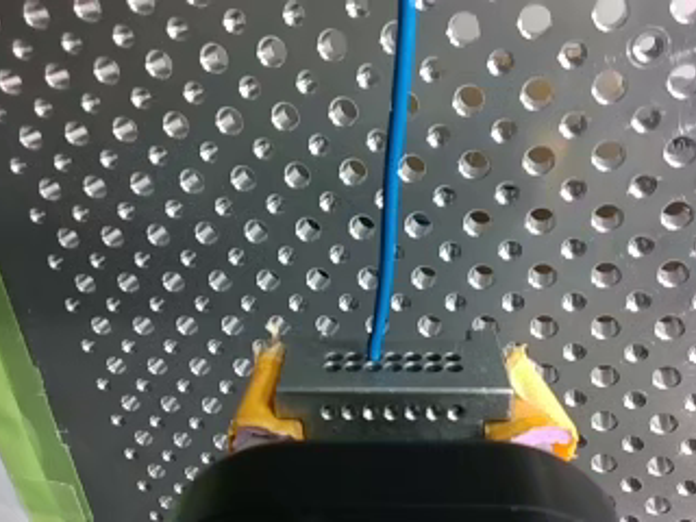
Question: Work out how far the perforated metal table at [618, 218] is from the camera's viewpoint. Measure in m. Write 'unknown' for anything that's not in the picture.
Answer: 0.203 m

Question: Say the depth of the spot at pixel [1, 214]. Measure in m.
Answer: 0.268 m

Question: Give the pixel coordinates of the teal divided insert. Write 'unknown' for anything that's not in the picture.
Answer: unknown

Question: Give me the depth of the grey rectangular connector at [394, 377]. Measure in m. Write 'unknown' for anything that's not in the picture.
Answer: 0.124 m

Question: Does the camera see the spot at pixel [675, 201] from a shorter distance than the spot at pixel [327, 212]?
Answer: Yep

